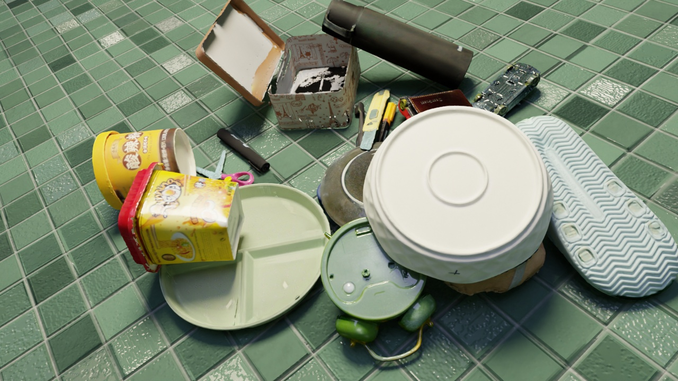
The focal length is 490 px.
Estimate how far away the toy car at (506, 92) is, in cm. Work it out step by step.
Edge pixels: (484, 109), (532, 66)
Physical size ≈ 10.2 cm
Size in the image = √((532 − 484)² + (109 − 66)²) = 64 px
Depth = focal length × physical size / size in the image = 490 × 10.2 / 64 = 78.1 cm
